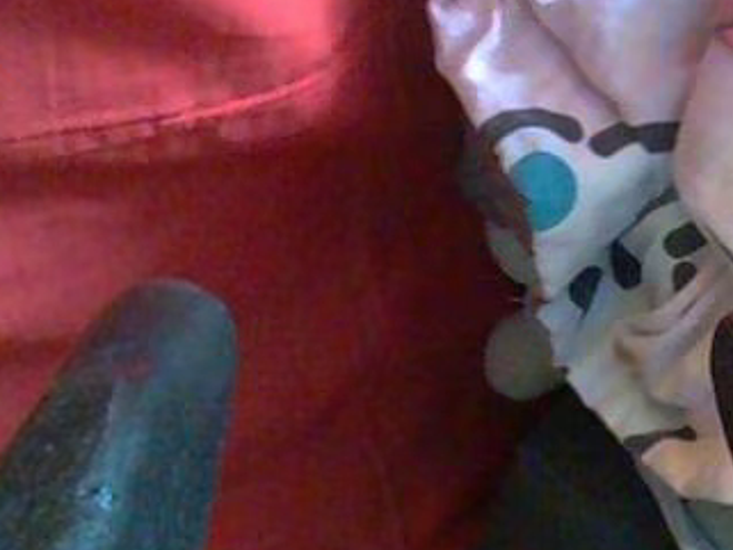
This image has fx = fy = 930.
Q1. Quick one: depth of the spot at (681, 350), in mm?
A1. 307 mm

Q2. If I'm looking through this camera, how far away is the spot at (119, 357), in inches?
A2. 3.1 in

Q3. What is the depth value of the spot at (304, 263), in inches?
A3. 15.6 in

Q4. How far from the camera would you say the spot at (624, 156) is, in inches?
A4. 11.9 in

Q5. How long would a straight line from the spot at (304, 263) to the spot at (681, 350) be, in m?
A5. 0.163 m

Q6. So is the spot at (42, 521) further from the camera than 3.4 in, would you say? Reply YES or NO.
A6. NO

